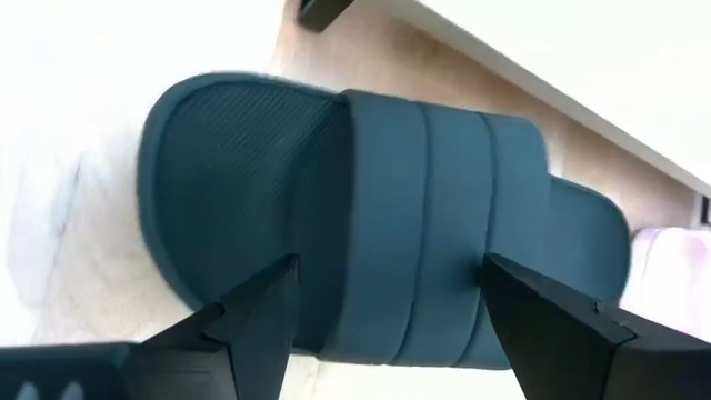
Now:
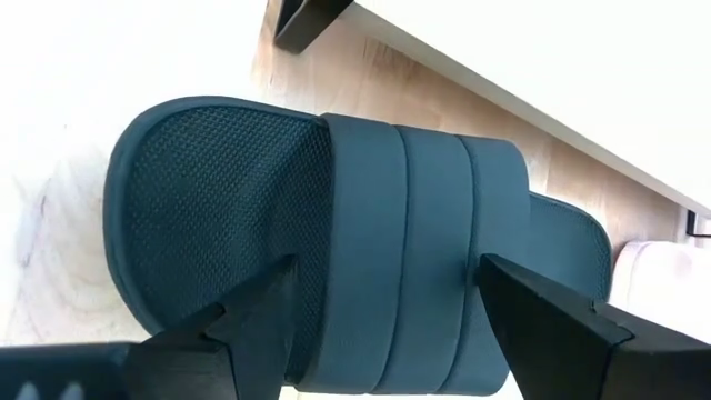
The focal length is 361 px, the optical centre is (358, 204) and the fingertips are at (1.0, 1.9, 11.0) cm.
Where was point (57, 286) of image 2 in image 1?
[90, 255]
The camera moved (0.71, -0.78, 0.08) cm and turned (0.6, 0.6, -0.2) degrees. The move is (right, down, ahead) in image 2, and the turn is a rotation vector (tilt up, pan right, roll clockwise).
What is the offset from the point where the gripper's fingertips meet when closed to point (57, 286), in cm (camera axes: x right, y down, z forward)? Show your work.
Match in image 1: (90, 255)
Lens distortion: small
With the camera's turn undone = (90, 255) rotated by (-0.6, -0.6, 0.2) degrees = (83, 258)
Shift in y = 258 - 286 = -28 px
Pixels from centre = 258 - 204 = 54 px
Depth = (focal length * move down - pixels from centre * move ahead) / shift = (361 * (-0.78) - 54 * 0.08) / (-28) = (-281.58 - 4.32) / (-28) = -285.9 / (-28) = 10.2 cm
Right of the camera = (x - centre x) * depth / focal length = (57 - 358) * 10.2 / 361 = -8.5 cm
Down from the camera = (y - centre y) * depth / focal length = (286 - 204) * 10.2 / 361 = 2.3 cm
From the fingertips = (right, down, depth) - fingertips = (-8.5, 2.3, 10.2) - (1.0, 1.9, 11.0) = (-9.5, 0.4, -0.8) cm
Would the fingertips close on that exact spot? no
